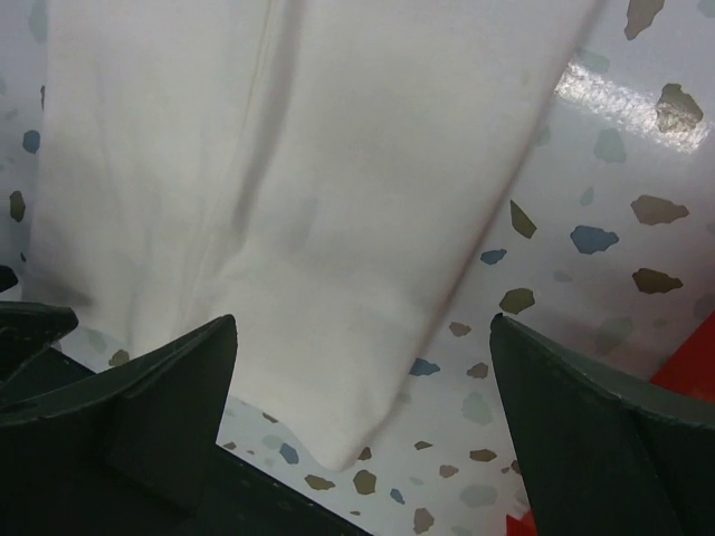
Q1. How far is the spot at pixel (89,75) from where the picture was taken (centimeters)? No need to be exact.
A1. about 23 cm

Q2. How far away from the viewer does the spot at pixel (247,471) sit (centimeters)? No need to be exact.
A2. about 28 cm

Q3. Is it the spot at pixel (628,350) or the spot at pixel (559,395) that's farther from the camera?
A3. the spot at pixel (628,350)

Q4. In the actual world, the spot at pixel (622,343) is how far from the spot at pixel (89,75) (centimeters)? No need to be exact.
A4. about 30 cm

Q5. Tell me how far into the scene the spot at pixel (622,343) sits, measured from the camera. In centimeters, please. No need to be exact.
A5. about 20 cm

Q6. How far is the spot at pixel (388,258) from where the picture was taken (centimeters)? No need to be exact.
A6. about 22 cm

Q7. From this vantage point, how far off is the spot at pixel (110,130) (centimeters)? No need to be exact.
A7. about 24 cm

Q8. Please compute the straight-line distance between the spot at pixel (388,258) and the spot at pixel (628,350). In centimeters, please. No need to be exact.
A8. about 12 cm

